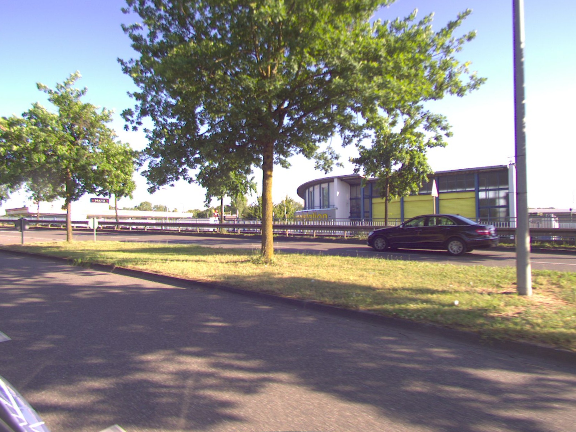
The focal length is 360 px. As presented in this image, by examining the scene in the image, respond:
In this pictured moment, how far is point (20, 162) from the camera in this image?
1517 cm

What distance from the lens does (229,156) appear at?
11.6 meters

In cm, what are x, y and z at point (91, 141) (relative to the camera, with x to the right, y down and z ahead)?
(-917, -339, 1693)

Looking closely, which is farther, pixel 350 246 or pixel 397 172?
pixel 397 172

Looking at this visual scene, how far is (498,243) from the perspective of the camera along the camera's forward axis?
38.5ft

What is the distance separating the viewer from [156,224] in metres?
28.4

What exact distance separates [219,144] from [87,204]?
197ft

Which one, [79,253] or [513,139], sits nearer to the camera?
[513,139]

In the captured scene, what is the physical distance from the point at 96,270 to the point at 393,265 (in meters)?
7.86

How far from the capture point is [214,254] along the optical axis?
40.4ft

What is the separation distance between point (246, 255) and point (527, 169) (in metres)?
8.42

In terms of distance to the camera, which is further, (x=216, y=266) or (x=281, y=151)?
(x=281, y=151)

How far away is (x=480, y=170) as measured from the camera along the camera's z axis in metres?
28.7

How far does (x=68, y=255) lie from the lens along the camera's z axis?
39.3ft

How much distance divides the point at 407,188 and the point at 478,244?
22.7 feet

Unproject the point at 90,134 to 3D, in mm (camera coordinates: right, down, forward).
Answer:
(-9821, -3941, 17970)

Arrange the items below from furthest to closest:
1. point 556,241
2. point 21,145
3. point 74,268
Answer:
point 556,241 > point 21,145 > point 74,268

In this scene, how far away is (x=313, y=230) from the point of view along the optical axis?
24489 millimetres

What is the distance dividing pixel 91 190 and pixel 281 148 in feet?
34.2

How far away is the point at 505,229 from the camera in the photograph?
11.6 meters

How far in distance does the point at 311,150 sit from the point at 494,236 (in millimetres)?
6965

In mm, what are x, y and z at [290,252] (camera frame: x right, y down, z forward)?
(100, 1185, 12063)

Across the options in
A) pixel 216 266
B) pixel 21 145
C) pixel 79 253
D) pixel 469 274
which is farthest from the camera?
pixel 21 145
